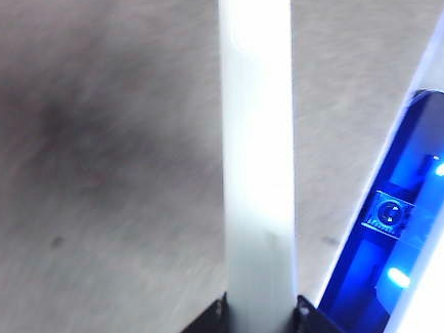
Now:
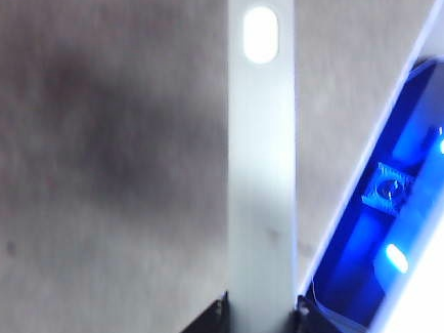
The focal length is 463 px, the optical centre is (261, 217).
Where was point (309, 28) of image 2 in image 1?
[329, 41]
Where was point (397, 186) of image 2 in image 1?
[396, 210]
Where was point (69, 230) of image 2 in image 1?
[109, 224]
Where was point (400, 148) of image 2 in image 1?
[398, 174]
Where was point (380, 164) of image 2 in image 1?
[378, 192]
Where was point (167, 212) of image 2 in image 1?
[200, 207]
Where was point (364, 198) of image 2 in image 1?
[365, 224]
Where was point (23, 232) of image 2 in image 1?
[66, 226]
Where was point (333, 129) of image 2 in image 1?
[351, 130]
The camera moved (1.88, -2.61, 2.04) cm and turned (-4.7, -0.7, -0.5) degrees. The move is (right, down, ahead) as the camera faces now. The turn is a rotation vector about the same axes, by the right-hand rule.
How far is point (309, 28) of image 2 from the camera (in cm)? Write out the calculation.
In image 1: (329, 41)
Lens distortion: small
With the camera's turn undone = (329, 41) rotated by (4.7, 0.7, 0.5) degrees = (339, -4)
Disparity in y = -4 − 28 = -32 px
Pixels from centre = -4 − 217 = -221 px
Depth = (focal length × move down − pixels from centre × move ahead) / disparity = (463 × (-2.61) − (-221) × 2.04) / (-32) = (-1208.43 − (-450.84)) / (-32) = -757.59 / (-32) = 23.7 cm
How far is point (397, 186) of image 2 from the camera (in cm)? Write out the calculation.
In image 1: (396, 210)
Lens distortion: small
With the camera's turn undone = (396, 210) rotated by (4.7, 0.7, 0.5) degrees = (403, 173)
Disparity in y = 173 − 186 = -13 px
Pixels from centre = 173 − 217 = -44 px
Depth = (focal length × move down − pixels from centre × move ahead) / disparity = (463 × (-2.61) − (-44) × 2.04) / (-13) = (-1208.43 − (-89.76)) / (-13) = -1118.67 / (-13) = 86.1 cm
